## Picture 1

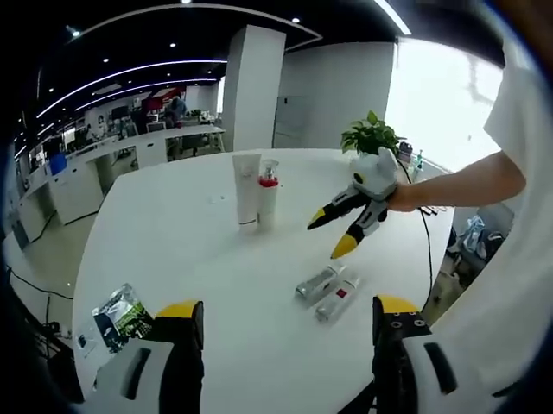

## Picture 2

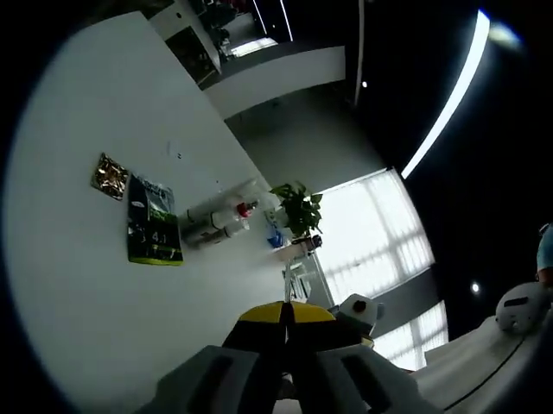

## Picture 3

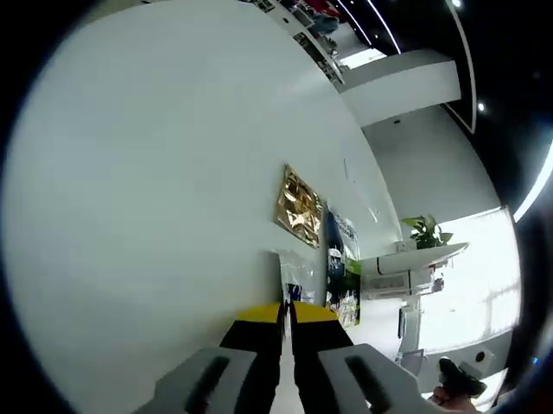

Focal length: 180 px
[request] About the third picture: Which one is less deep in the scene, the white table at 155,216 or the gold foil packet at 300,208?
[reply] The white table
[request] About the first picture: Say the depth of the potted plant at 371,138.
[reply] 0.84 m
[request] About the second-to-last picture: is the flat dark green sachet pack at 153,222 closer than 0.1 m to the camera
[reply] No
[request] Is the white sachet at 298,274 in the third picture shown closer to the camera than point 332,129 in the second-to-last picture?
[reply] Yes
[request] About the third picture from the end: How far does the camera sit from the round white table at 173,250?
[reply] 0.34 m
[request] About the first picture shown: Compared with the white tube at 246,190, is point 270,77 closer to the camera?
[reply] No
